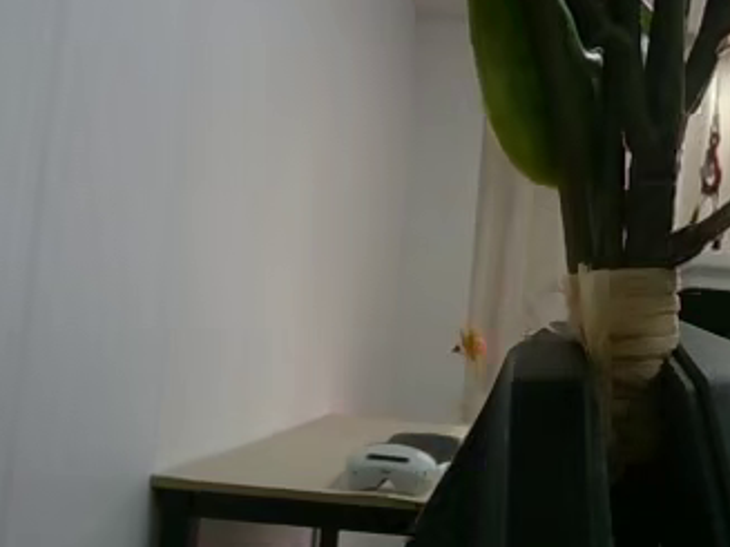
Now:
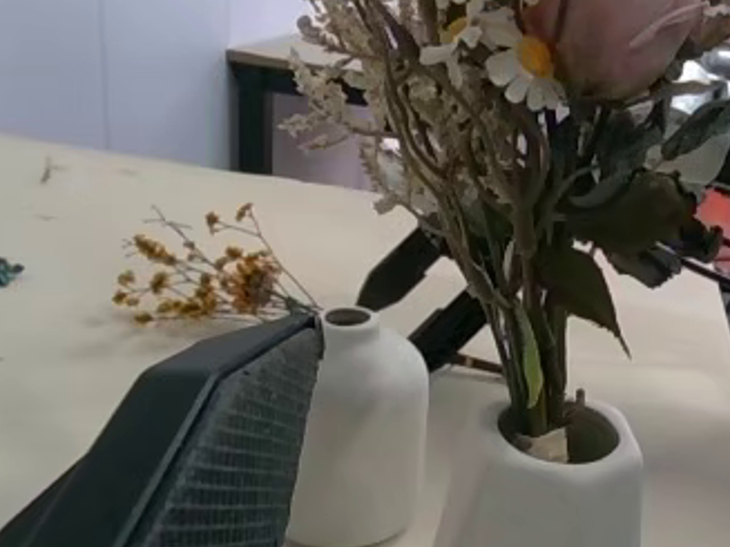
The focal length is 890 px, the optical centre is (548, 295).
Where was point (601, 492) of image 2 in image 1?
out of view
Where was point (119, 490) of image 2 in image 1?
on the gripper
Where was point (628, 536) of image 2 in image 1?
out of view
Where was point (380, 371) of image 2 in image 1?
out of view
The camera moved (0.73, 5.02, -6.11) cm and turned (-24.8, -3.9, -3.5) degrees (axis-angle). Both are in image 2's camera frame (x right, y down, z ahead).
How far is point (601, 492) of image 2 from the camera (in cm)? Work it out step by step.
In image 1: out of view, so can't triangulate
Estimated depth ~ 20.2 cm
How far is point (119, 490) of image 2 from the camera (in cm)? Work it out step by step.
In image 1: it moves with the camera, so can't triangulate
Estimated depth ~ 6.4 cm
